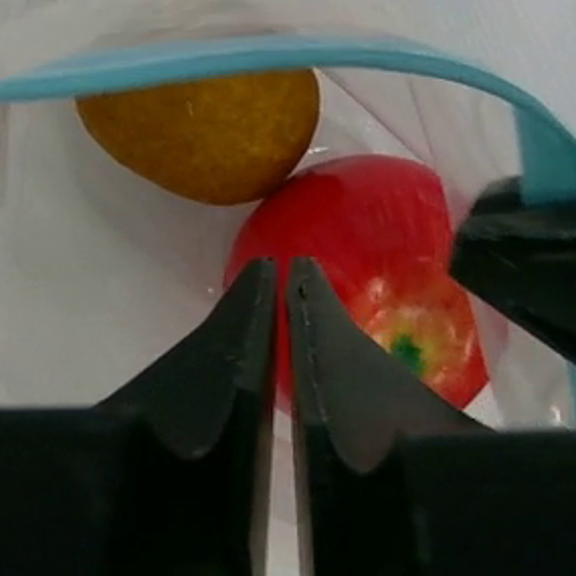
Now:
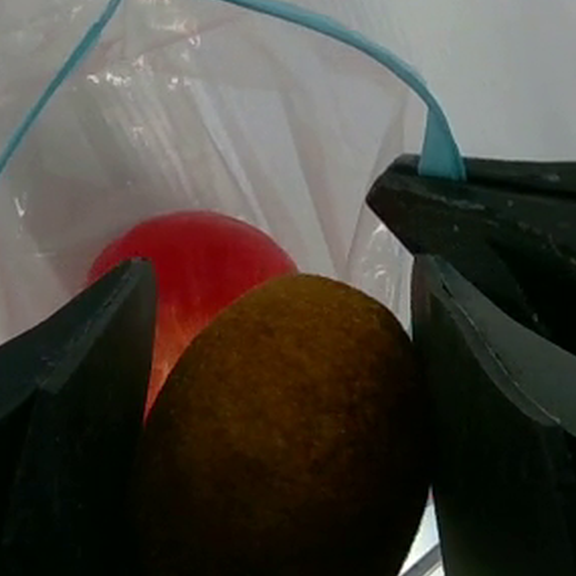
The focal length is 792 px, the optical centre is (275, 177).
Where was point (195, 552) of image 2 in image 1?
moved
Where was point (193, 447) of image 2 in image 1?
moved
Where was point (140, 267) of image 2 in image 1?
on the gripper
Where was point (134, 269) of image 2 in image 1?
on the gripper
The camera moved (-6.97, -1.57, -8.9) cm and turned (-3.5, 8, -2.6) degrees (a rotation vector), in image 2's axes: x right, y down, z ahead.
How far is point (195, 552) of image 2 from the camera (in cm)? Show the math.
In image 1: it moved, so can't triangulate
Depth by eye ≈ 10.5 cm
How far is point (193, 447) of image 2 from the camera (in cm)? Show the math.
In image 1: it moved, so can't triangulate
Depth by eye ≈ 10.9 cm
